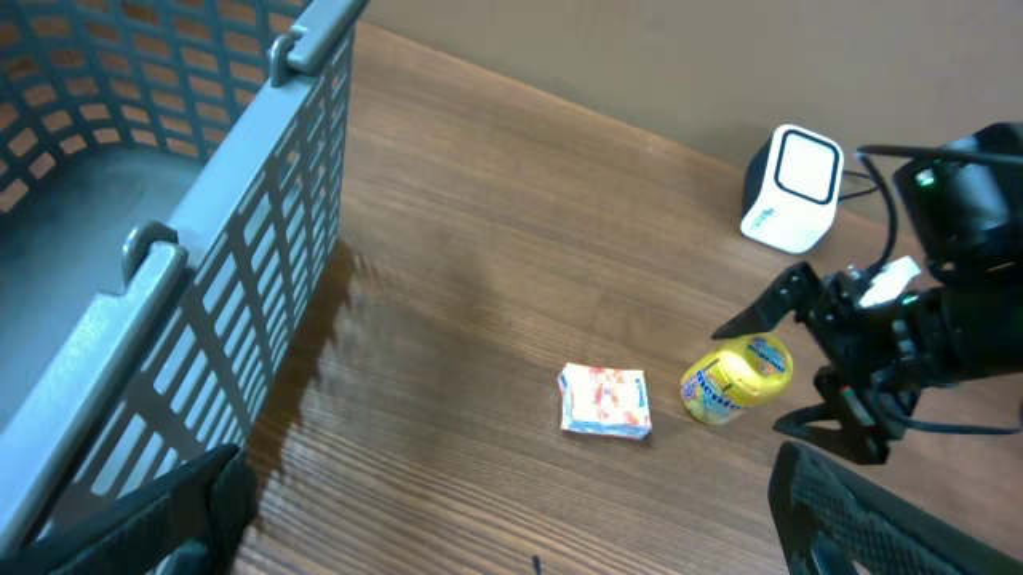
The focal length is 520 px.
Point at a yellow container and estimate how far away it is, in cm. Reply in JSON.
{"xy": [740, 376], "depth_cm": 40.0}
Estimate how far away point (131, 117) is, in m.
0.424
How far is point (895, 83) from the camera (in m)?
0.569
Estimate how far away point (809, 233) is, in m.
0.585
